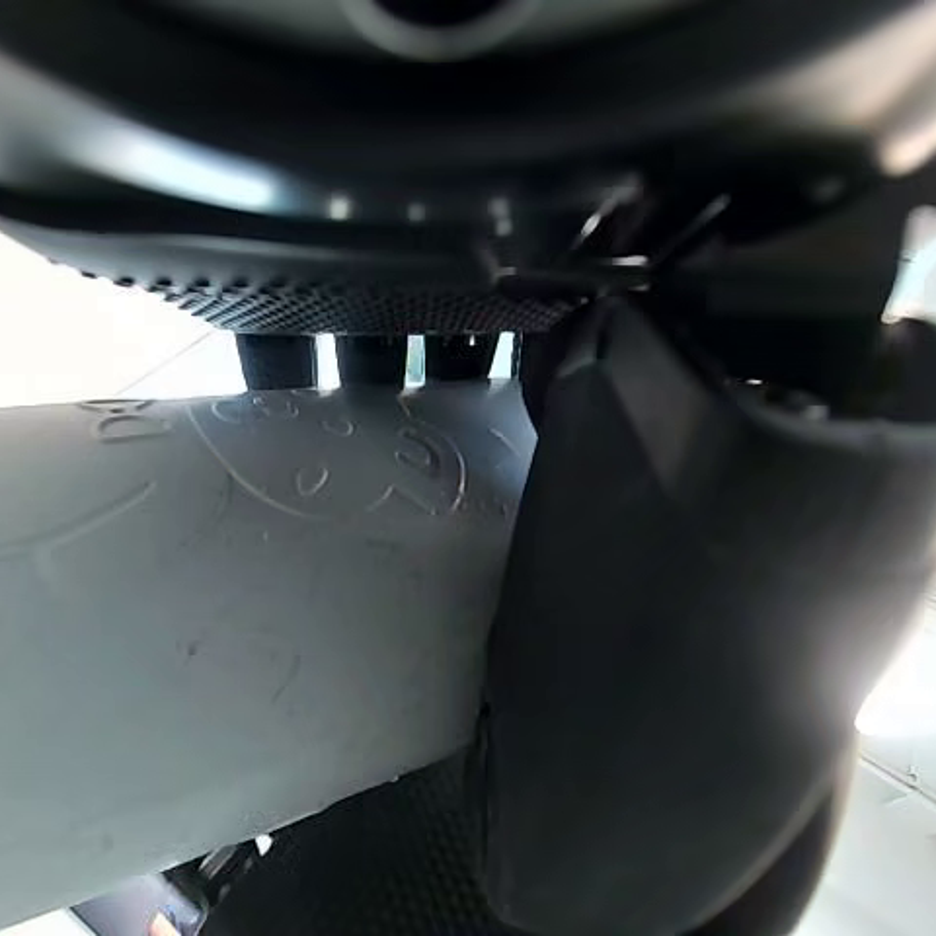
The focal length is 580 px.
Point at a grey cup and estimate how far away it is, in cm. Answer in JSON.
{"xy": [170, 624], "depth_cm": 6.9}
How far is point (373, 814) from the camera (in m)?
0.079
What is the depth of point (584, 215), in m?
0.051
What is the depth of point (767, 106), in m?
0.040
